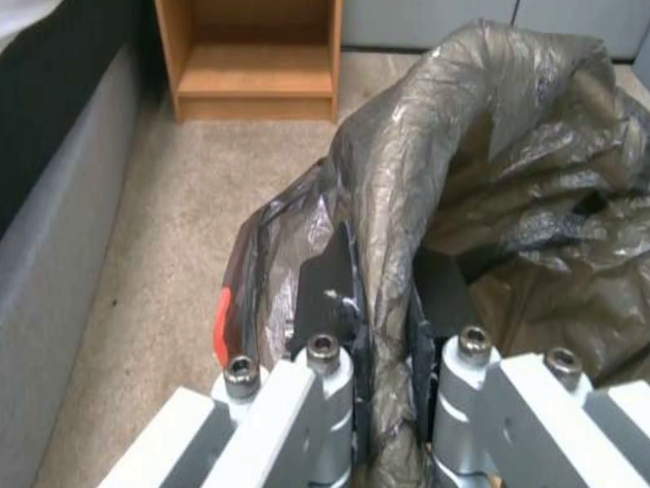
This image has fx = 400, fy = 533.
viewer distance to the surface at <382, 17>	119.7 cm.
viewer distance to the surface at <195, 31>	111.4 cm.
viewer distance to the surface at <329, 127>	100.7 cm.
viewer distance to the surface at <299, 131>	99.2 cm.
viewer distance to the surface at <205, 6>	113.6 cm.
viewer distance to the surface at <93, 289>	67.8 cm.
